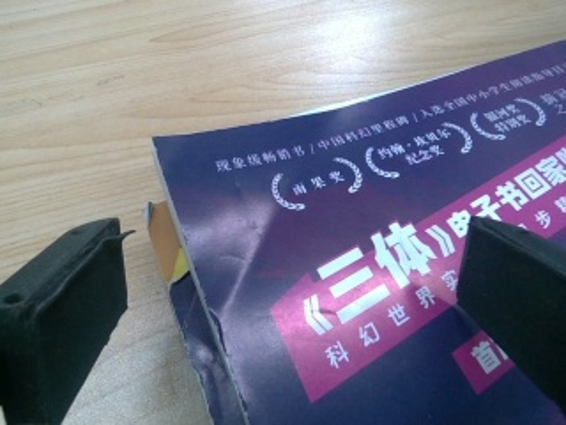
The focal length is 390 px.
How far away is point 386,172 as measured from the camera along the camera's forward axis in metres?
0.127

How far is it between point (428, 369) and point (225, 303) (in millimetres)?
52

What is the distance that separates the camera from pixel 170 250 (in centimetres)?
11.5

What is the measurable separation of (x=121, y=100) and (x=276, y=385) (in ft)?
0.514

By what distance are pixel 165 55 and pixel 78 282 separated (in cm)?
17.1

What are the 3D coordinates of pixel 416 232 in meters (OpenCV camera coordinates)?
(0.039, 0.006, 0.116)

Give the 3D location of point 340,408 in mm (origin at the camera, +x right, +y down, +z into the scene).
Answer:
(13, 44, 88)

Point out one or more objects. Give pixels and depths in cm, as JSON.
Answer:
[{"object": "orange page", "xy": [163, 243], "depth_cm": 11.7}]

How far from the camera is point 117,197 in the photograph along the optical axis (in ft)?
0.505

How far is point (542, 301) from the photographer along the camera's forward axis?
7.1 cm

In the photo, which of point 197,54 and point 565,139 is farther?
point 197,54

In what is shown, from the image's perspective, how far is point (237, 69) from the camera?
201mm

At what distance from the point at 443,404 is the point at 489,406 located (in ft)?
0.036

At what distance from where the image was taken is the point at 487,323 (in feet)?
0.288

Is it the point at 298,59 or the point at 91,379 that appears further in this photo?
the point at 298,59

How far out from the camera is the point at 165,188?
0.111 m

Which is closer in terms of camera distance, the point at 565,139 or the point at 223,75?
the point at 565,139

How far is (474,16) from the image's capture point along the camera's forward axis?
0.783ft
